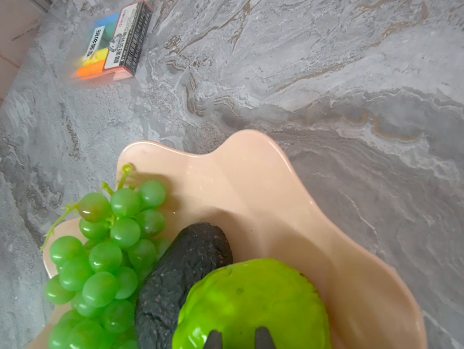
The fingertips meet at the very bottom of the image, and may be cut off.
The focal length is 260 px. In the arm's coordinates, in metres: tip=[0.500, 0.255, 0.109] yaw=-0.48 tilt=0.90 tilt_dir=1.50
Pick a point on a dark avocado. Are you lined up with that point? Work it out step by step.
Dark avocado: at (197, 253)
Where the gripper would land, going straight down: (240, 344)
Gap right in the image ≈ -0.050 m
Gap up in the image ≈ 0.038 m
Image right, in the arm's axes = (cos(yaw), sin(yaw)) = (cos(-0.48), sin(-0.48)) = (0.887, -0.462)
Image up, in the arm's axes = (-sin(yaw), cos(yaw)) = (0.462, 0.887)
Move = gap right × image right + gap up × image up = -0.050 × (0.887, -0.462) + 0.038 × (0.462, 0.887) = (-0.027, 0.057) m
Target = tip + move = (0.500, 0.255) + (-0.027, 0.057) = (0.473, 0.312) m
Length of the move = √((-0.027)² + 0.057²) = 0.063 m
Lined up (within 0.02 m)? 0.063 ≥ 0.02, so no
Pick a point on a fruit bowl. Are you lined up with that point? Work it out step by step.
Fruit bowl: at (239, 188)
Where the gripper would land, going straight down: (240, 344)
Gap right in the image ≈ -0.025 m
Gap up in the image ≈ 0.077 m
Image right, in the arm's axes = (cos(yaw), sin(yaw)) = (cos(-0.48), sin(-0.48)) = (0.887, -0.462)
Image up, in the arm's axes = (-sin(yaw), cos(yaw)) = (0.462, 0.887)
Move = gap right × image right + gap up × image up = -0.025 × (0.887, -0.462) + 0.077 × (0.462, 0.887) = (0.013, 0.080) m
Target = tip + move = (0.500, 0.255) + (0.013, 0.080) = (0.513, 0.335) m
Length of the move = √(0.013² + 0.080²) = 0.081 m
Lined up (within 0.02 m)? 0.081 ≥ 0.02, so no
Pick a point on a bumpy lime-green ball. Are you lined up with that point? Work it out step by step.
Bumpy lime-green ball: at (254, 293)
Where the gripper would land, going straight down: (240, 344)
Gap right in the image ≈ 0.002 m
Gap up in the image ≈ 0.016 m
Image right, in the arm's axes = (cos(yaw), sin(yaw)) = (cos(-0.48), sin(-0.48)) = (0.887, -0.462)
Image up, in the arm's axes = (-sin(yaw), cos(yaw)) = (0.462, 0.887)
Move = gap right × image right + gap up × image up = 0.002 × (0.887, -0.462) + 0.016 × (0.462, 0.887) = (0.009, 0.013) m
Target = tip + move = (0.500, 0.255) + (0.009, 0.013) = (0.509, 0.268) m
Length of the move = √(0.009² + 0.013²) = 0.016 m
Lined up (within 0.02 m)? 0.016 < 0.02, so yes
